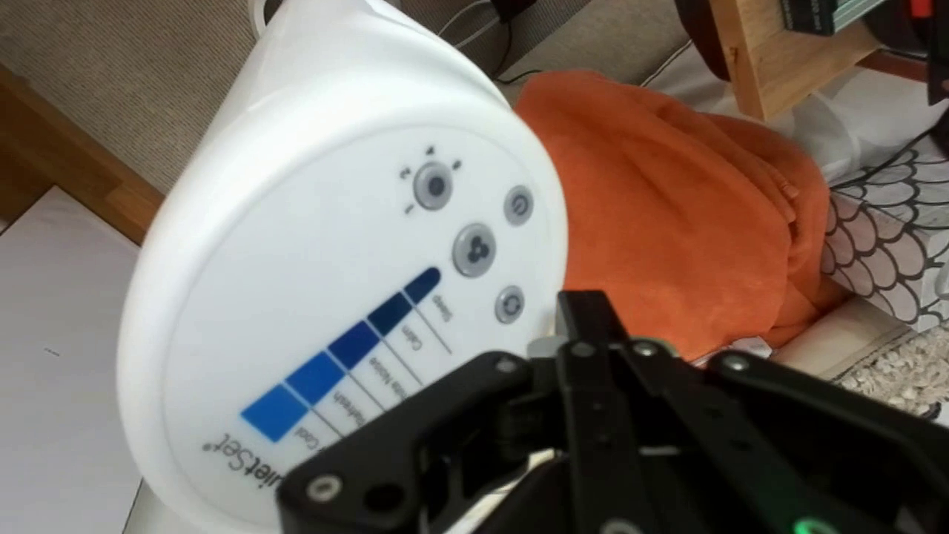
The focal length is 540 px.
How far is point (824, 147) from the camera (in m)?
0.531
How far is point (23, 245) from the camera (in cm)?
85.1
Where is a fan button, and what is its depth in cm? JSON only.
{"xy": [474, 251], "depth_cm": 15.9}
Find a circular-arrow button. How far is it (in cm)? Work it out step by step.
Location: (509, 305)
Opposite edges: (505, 323), (514, 286)
Apparent span = √((514 - 505)² + (323 - 286)²) = 38 px
True span ≈ 1.2 cm
Depth = focal length × true span / apparent span = 540 × 1.2 / 38 = 17.1 cm
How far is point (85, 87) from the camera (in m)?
0.918
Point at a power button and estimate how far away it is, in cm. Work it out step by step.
Location: (519, 205)
Opposite edges: (518, 185), (518, 225)
Apparent span = 225 - 185 = 40 px
True span ≈ 1.2 cm
Depth = focal length × true span / apparent span = 540 × 1.2 / 40 = 16.2 cm
